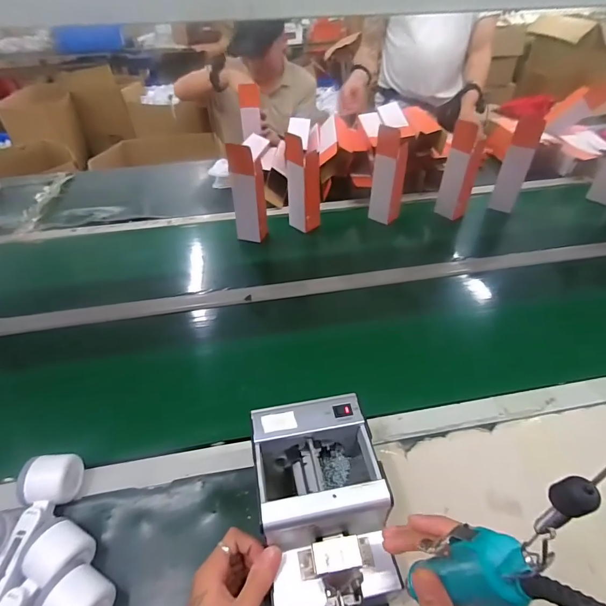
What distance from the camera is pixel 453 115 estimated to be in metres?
1.395

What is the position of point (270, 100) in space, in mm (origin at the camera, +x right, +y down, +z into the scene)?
(-122, -763, 1418)

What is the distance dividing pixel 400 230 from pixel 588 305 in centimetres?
55.5

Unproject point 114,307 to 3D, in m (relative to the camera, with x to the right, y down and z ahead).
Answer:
(-0.562, 0.012, 1.123)

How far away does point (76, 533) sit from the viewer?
42.7 centimetres

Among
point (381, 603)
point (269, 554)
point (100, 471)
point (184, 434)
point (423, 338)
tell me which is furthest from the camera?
point (184, 434)

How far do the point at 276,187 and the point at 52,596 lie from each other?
0.919 metres

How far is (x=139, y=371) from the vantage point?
3.960 feet

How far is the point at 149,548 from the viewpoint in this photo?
452 millimetres

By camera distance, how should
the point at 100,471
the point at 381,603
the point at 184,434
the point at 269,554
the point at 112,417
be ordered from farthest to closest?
the point at 184,434
the point at 112,417
the point at 100,471
the point at 381,603
the point at 269,554

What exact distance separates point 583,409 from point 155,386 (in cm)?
114.4

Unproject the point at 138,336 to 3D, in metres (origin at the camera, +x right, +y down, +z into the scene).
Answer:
(-0.520, 0.106, 1.193)

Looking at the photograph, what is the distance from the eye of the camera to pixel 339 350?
0.932 metres

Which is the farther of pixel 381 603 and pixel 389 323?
pixel 389 323

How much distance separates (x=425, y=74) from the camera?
1331 mm

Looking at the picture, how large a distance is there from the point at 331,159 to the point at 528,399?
0.759 meters

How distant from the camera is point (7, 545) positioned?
0.413m

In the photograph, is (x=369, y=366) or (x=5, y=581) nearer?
(x=5, y=581)

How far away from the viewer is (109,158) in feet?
5.589

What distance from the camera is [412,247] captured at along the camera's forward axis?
3.885ft

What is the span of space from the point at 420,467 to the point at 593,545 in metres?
0.196

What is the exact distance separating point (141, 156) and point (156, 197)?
71.6 centimetres
